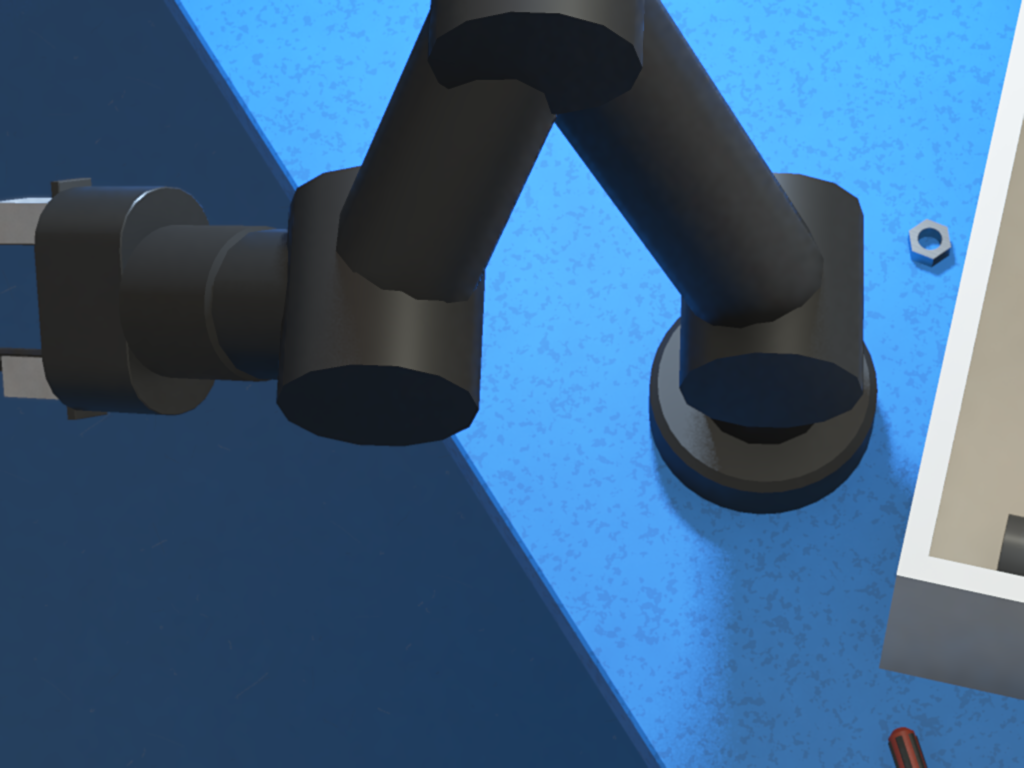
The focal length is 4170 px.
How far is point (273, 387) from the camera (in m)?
2.940
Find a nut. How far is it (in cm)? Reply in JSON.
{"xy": [932, 232], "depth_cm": 206.5}
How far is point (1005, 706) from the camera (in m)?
1.967
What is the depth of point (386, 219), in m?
1.681
